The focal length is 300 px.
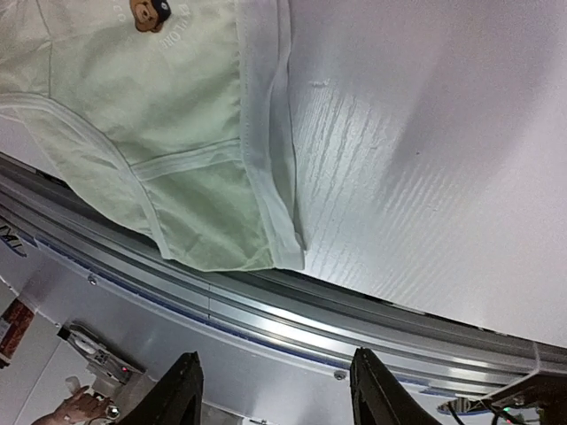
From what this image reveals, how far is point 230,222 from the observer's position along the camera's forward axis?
16.7 cm

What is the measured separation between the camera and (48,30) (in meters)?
0.111

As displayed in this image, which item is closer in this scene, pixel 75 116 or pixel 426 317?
pixel 75 116

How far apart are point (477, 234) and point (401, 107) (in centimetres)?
7.6

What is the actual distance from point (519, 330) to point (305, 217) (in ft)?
0.617

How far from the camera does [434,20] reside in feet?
0.253

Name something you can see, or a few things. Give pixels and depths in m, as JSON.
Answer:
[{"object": "underwear", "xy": [151, 115], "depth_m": 0.134}, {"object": "rail", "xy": [266, 309], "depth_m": 0.200}]

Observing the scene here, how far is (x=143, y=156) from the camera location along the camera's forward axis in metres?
0.152

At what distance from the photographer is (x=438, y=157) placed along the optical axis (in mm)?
109

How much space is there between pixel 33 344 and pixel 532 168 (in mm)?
1716

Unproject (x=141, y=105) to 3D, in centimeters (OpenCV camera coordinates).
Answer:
(-6.6, -5.2, 13.1)

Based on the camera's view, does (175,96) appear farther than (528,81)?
Yes

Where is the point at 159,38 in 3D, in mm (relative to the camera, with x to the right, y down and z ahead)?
(-49, -73, 106)

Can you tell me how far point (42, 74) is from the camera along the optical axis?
13.1cm

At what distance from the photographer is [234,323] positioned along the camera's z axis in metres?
0.225

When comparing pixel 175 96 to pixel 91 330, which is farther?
pixel 91 330

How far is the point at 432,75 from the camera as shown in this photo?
3.54 inches

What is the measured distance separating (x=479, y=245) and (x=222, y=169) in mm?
135
